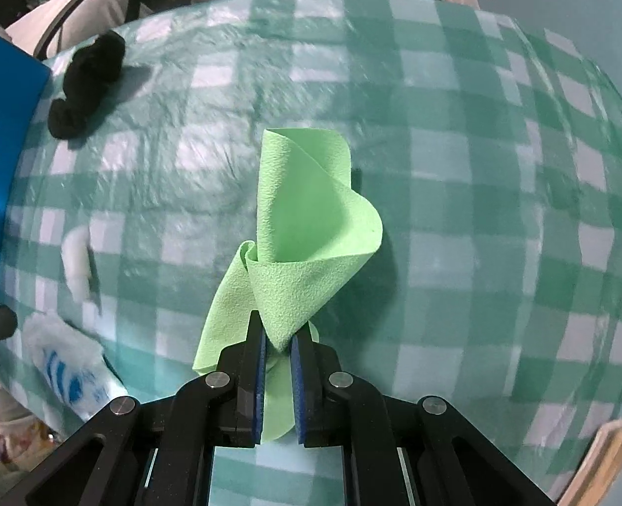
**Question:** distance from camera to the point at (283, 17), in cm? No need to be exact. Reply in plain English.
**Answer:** The point at (283, 17) sits about 17cm away.

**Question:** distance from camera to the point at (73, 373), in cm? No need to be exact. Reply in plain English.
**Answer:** The point at (73, 373) sits about 13cm away.

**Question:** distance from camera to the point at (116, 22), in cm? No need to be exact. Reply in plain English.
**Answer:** The point at (116, 22) sits about 72cm away.

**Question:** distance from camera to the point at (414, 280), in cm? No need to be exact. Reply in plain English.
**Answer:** The point at (414, 280) sits about 15cm away.

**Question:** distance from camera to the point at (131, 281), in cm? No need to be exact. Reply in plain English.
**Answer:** The point at (131, 281) sits about 17cm away.

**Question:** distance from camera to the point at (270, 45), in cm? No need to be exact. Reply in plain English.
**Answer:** The point at (270, 45) sits about 17cm away.

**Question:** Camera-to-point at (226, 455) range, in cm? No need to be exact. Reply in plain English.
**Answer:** I'd say 16cm.

